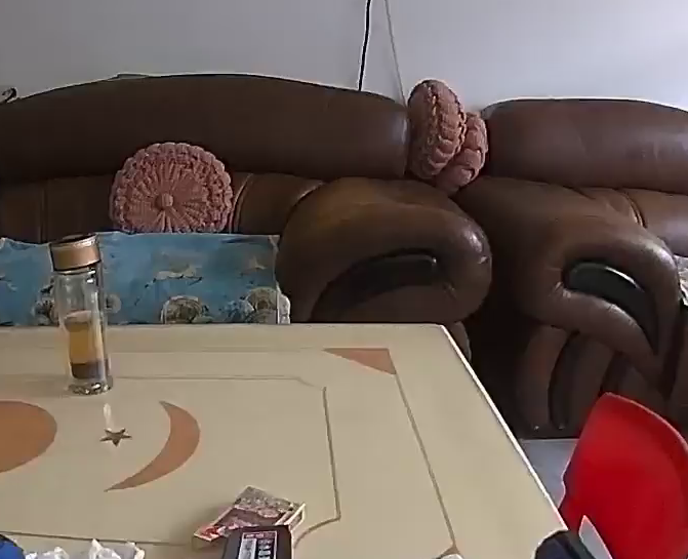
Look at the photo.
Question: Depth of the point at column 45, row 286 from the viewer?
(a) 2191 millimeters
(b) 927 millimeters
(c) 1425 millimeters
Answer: c

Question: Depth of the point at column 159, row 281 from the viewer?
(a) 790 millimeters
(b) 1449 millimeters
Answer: b

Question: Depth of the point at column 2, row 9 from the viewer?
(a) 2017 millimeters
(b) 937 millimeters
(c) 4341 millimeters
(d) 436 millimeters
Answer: a

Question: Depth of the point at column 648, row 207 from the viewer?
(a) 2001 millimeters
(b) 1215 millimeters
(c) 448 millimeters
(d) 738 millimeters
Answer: a

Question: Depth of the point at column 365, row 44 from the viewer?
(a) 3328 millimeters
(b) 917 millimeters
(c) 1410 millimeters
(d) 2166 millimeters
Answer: d

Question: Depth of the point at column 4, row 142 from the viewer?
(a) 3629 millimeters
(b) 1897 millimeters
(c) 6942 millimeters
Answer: b

